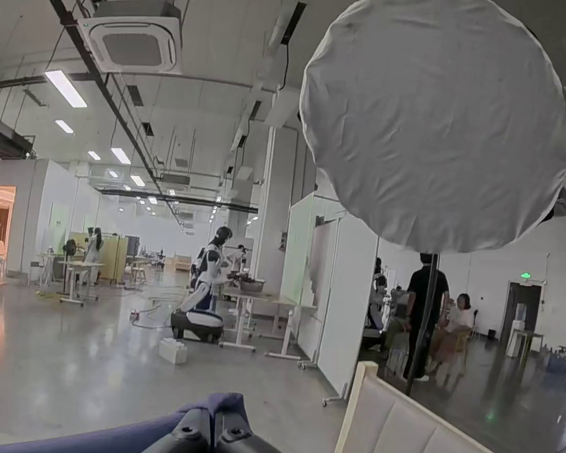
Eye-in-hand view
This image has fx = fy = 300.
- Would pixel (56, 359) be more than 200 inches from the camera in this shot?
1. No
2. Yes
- 1
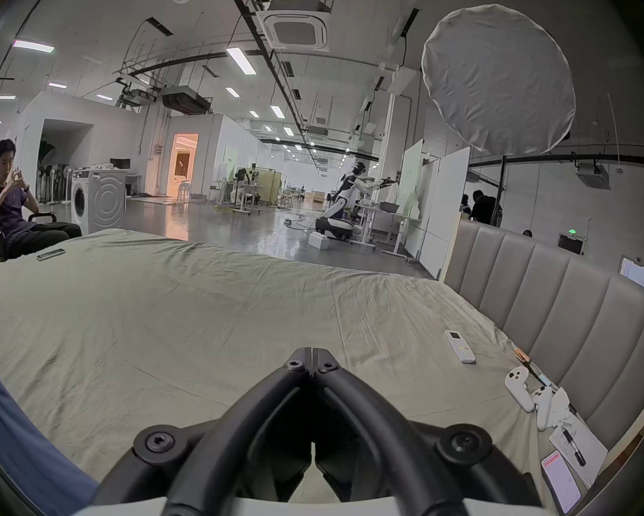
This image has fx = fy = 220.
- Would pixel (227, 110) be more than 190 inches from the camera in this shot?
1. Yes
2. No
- 1
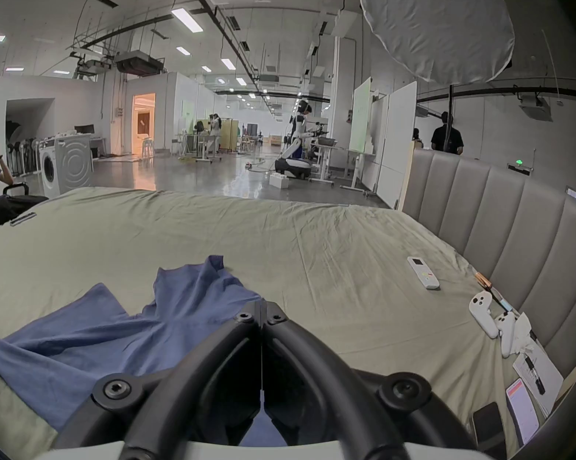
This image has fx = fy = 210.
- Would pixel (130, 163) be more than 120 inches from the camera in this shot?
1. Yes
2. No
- 1
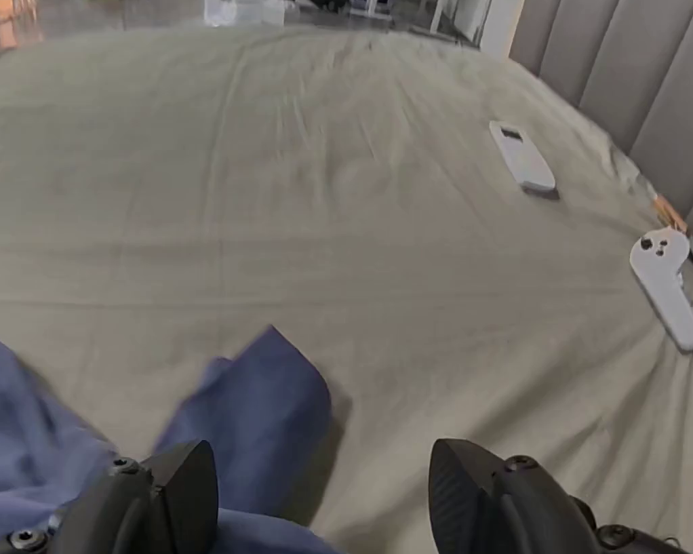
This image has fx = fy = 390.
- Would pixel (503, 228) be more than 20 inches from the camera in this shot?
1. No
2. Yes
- 1
